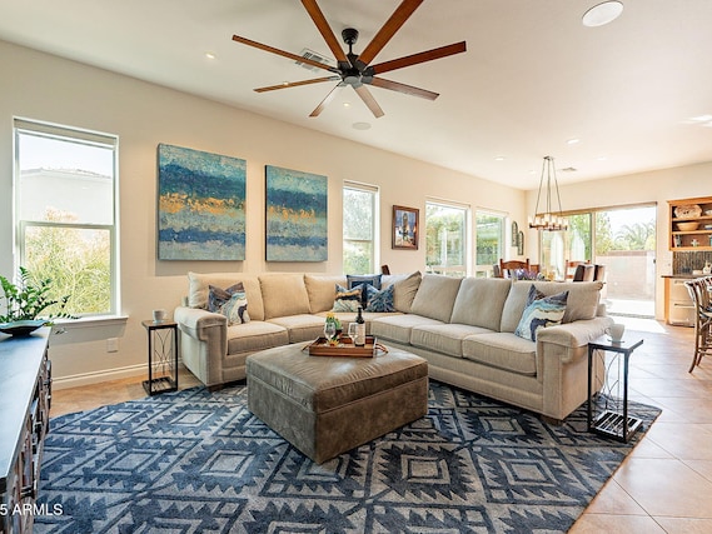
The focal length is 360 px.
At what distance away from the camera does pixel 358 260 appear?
5535mm

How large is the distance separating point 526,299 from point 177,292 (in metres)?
3.40

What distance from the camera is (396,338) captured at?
3565 mm

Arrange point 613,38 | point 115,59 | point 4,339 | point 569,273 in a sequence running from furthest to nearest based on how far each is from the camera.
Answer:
1. point 569,273
2. point 115,59
3. point 613,38
4. point 4,339

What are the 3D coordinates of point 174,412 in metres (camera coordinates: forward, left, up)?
(2.73, 1.32, -1.06)

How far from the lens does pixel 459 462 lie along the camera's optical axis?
2.00m

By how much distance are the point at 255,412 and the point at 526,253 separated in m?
7.78

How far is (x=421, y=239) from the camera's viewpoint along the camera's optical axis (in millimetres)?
6265

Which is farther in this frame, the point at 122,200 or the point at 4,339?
the point at 122,200

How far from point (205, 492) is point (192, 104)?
3642 millimetres

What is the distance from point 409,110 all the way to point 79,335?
12.9 feet

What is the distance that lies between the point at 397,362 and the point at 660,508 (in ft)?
4.76

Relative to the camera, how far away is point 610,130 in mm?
4509

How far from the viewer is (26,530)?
125 centimetres

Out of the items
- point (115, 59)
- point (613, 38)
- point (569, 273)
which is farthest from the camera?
point (569, 273)

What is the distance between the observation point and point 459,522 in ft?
5.09

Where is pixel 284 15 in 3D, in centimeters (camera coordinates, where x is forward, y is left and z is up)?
(259, 49, 177)

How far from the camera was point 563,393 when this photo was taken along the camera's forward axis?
7.73 ft

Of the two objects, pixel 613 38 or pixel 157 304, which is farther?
pixel 157 304

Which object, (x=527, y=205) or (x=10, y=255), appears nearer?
(x=10, y=255)

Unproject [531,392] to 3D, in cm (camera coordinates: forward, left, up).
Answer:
(250, -123, -88)

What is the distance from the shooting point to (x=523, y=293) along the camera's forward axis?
10.3ft

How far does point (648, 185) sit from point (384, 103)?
578 centimetres
